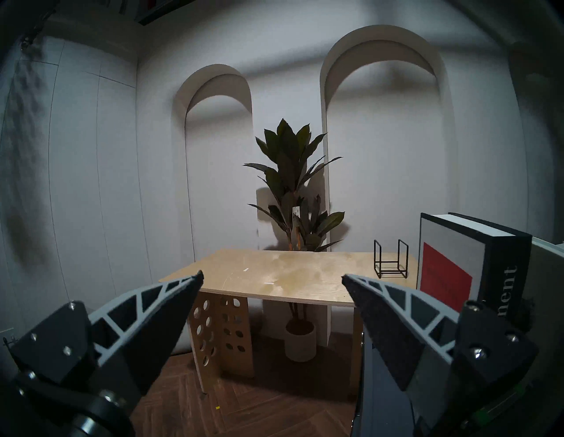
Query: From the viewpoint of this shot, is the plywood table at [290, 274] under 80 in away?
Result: Yes.
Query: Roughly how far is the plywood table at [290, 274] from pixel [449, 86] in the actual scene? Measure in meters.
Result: 1.467 m.
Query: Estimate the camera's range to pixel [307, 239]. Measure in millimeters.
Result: 1350 mm.
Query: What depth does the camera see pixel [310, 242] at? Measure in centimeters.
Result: 135.6 cm.
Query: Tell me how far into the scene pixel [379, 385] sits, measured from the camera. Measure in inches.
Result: 12.6 in.
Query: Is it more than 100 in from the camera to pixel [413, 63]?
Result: No.
